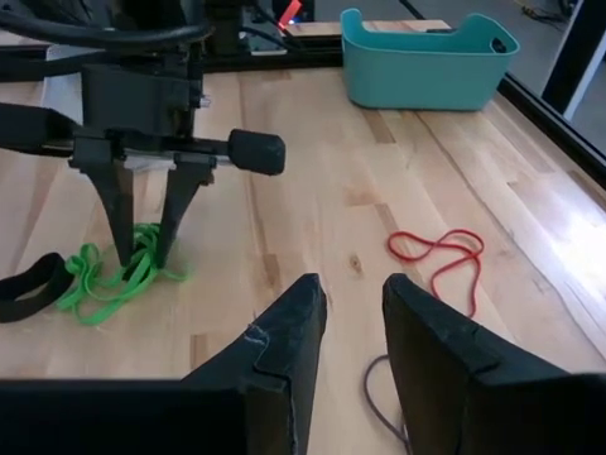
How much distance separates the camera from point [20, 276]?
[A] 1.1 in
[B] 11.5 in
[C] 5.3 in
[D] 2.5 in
B

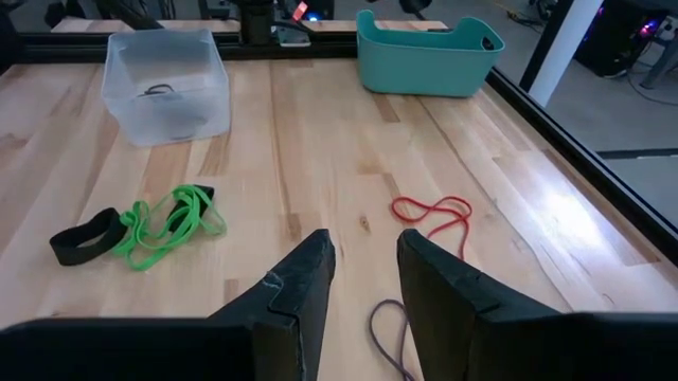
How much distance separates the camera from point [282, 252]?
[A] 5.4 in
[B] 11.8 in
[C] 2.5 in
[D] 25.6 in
B

